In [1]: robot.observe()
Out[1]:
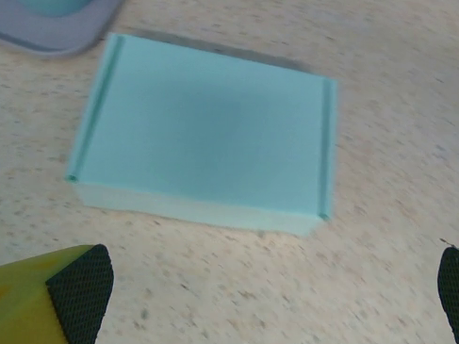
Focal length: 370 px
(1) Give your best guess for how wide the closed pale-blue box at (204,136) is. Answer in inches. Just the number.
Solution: 6.1
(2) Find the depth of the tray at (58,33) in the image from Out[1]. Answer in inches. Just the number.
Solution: 10.7
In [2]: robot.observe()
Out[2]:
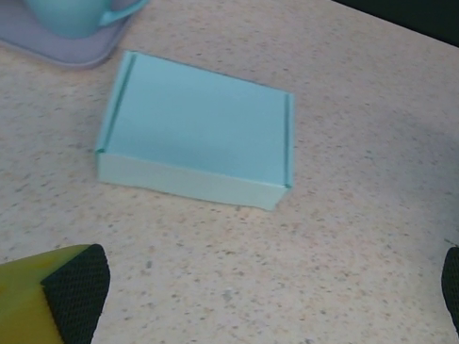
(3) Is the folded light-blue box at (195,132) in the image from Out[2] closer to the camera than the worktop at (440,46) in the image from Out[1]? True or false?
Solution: True.
